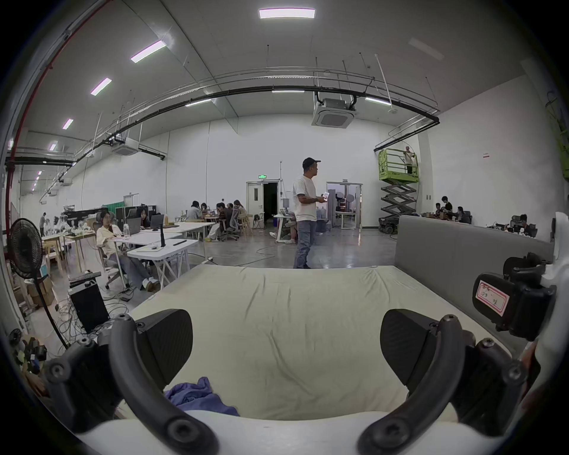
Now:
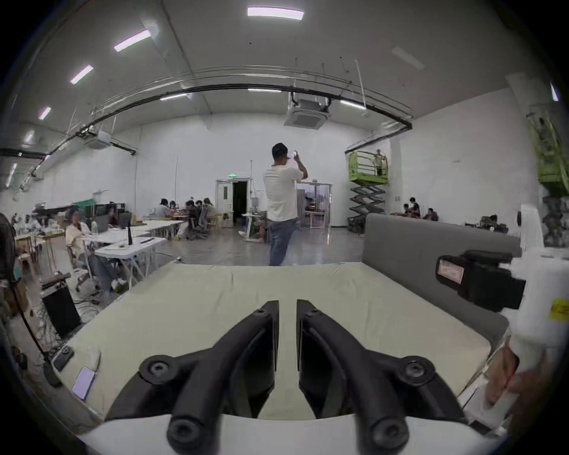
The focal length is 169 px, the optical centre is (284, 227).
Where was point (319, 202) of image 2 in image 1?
[349, 202]
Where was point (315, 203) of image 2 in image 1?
[346, 204]
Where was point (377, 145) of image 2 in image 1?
[406, 141]
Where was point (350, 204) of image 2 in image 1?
[381, 204]
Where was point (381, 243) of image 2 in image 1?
[414, 246]
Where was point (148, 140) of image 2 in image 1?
[176, 145]
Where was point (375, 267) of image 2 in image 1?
[407, 271]
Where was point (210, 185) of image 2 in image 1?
[241, 187]
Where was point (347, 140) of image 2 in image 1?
[376, 138]
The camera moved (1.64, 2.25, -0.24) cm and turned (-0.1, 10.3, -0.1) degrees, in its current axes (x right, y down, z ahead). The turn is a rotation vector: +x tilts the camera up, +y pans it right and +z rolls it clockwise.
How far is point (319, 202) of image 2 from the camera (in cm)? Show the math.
In image 1: (349, 202)
Lens distortion: small
Without the rotation = (349, 202) rotated by (0.1, -10.3, 0.1) degrees = (316, 203)
Disparity in x = 316 - 319 = -3 px, too small to triangulate
Estimated depth ≈ 767.2 cm
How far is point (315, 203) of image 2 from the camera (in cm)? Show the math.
In image 1: (346, 204)
Lens distortion: small
Without the rotation = (346, 204) rotated by (0.1, -10.3, 0.1) degrees = (313, 205)
Disparity in x = 313 - 315 = -2 px, too small to triangulate
Estimated depth ≈ 765.3 cm
